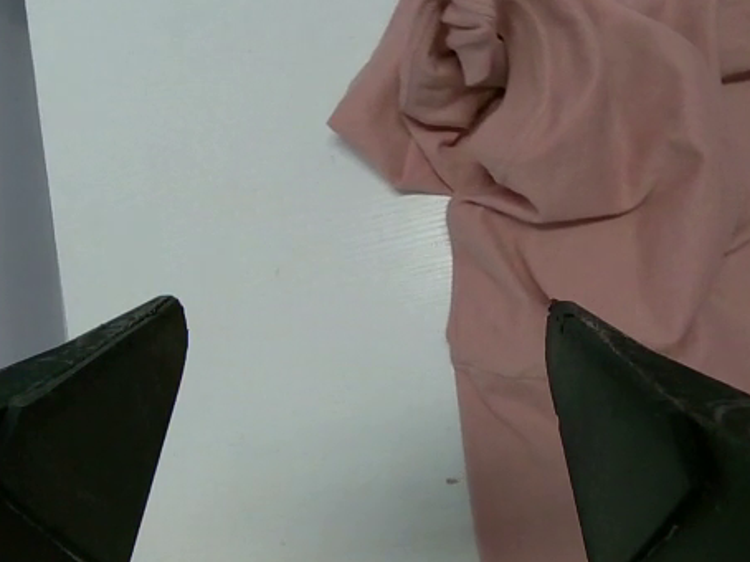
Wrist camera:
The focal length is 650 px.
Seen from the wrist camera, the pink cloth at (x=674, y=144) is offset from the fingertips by 15.4 cm right.
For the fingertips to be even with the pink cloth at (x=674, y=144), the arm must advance 17.0 cm.
